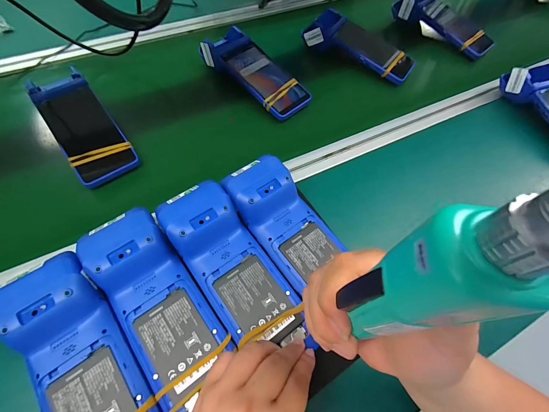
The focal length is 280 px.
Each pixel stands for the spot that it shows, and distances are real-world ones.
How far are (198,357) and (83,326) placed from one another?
120mm

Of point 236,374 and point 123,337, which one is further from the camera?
point 123,337

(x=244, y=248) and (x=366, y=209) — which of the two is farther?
(x=366, y=209)

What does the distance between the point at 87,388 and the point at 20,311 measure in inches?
3.69

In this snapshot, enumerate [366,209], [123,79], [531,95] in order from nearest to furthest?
[531,95]
[123,79]
[366,209]

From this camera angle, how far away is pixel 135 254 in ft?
0.953

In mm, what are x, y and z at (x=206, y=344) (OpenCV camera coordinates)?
(-67, 136, 276)

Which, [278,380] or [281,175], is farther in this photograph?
[281,175]

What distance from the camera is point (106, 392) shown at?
253mm

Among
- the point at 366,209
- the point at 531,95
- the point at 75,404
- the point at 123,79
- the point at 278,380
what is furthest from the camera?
the point at 366,209

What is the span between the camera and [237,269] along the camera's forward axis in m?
0.313

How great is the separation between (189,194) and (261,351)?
0.599ft

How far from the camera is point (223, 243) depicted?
1.057 ft

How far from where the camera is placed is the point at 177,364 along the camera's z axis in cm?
26.6

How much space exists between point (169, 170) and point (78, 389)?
30.1 centimetres

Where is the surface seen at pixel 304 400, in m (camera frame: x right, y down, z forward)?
(0.024, 0.154, 0.221)

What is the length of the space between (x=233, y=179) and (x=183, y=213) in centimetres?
7.1

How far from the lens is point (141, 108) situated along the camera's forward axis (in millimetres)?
583

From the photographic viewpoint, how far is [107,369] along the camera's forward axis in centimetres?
26.2

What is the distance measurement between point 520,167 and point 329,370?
54.2cm

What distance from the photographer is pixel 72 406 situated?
0.808ft

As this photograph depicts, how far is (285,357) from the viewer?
9.31 inches

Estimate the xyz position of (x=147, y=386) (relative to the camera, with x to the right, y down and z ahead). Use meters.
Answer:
(-0.120, 0.170, 0.262)
